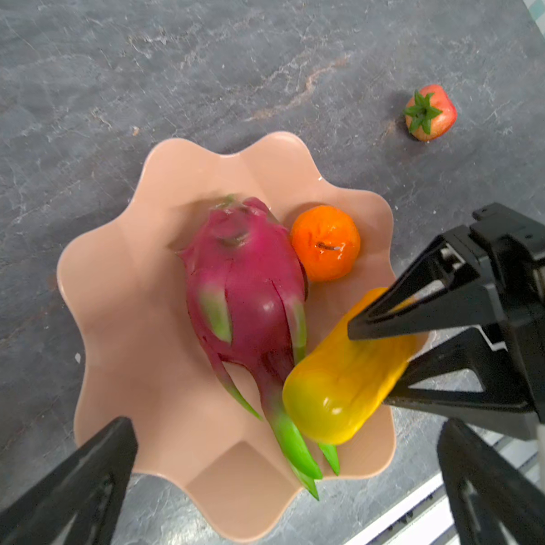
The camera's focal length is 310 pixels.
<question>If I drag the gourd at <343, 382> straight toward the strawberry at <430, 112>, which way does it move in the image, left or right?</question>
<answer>Right</answer>
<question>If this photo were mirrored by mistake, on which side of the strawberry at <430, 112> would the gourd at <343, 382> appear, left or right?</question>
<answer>Right</answer>
